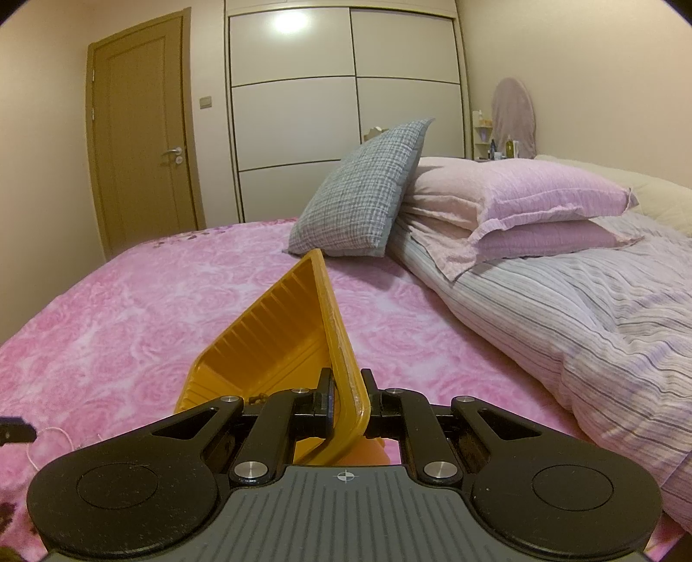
Query: Which of the striped duvet at (583, 311) or the grey checked pillow at (368, 194) is the shorter distance from the camera?
Result: The nearer one is the striped duvet.
Query: For this photo, is the door at (143, 146) or the surface at (581, 102) closer to the camera?
Result: The closer one is the surface at (581, 102).
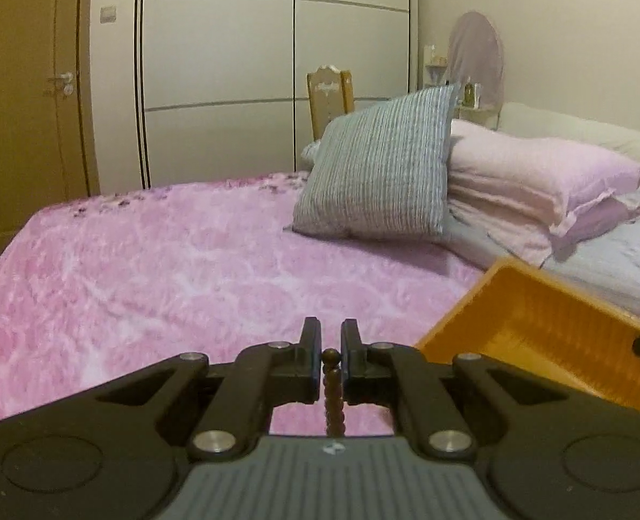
Query: Which of the wardrobe at (274, 39) or the surface at (270, 183) is the shorter distance from the camera?
Result: The nearer one is the surface at (270, 183).
Query: For this photo, is the surface at (14, 69) or the pink floral bedspread at (155, 276) closer to the camera?
Result: The closer one is the pink floral bedspread at (155, 276).
